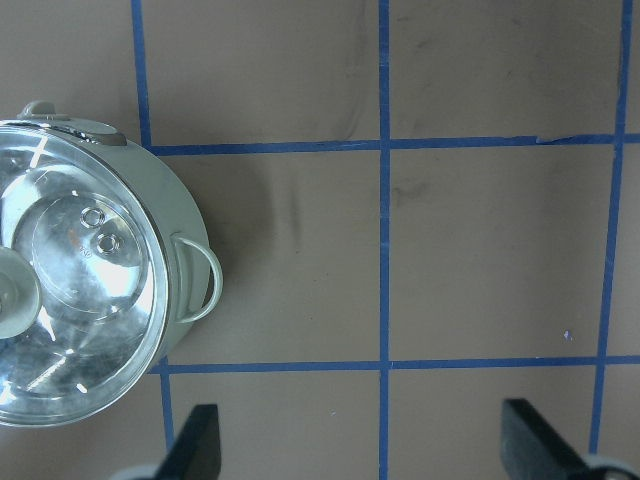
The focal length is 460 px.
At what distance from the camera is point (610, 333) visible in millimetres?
502

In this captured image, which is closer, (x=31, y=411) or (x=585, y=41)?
(x=31, y=411)

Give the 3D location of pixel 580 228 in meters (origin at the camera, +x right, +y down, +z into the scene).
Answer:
(0.266, -0.009, 0.483)

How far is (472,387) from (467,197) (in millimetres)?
212

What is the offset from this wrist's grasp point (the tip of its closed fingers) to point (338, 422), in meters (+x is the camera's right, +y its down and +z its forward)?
(0.003, 0.150, 0.364)

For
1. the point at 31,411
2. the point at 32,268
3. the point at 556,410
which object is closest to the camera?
the point at 32,268

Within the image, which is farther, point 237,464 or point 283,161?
point 237,464

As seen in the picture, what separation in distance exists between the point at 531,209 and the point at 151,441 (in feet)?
1.619

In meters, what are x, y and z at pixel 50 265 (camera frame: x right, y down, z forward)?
(-0.255, 0.026, 0.426)

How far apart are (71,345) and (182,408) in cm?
16.1

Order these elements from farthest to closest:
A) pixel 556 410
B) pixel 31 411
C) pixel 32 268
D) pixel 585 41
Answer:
pixel 556 410, pixel 585 41, pixel 31 411, pixel 32 268

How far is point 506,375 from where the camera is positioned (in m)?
0.511

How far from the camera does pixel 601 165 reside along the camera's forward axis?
47.1 centimetres

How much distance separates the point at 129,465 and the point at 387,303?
1.164 feet

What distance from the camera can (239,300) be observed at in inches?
19.69

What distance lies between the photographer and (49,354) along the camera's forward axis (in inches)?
15.95

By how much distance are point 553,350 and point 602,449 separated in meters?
0.138

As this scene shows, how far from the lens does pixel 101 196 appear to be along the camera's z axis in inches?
16.62

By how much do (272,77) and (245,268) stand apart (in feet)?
0.651

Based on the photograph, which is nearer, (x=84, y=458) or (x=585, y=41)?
(x=585, y=41)

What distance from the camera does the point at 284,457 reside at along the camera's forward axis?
1.743 ft

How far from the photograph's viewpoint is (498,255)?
489 millimetres

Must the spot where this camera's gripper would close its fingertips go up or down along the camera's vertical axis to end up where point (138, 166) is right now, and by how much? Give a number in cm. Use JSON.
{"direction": "up", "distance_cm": 11.7}

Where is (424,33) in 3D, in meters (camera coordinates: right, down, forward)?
(0.096, -0.199, 0.452)

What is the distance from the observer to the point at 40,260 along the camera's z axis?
424 millimetres

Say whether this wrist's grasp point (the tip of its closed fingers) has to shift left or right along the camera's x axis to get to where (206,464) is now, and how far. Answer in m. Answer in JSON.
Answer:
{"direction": "left", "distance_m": 0.044}

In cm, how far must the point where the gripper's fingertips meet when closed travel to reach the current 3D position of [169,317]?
23.9
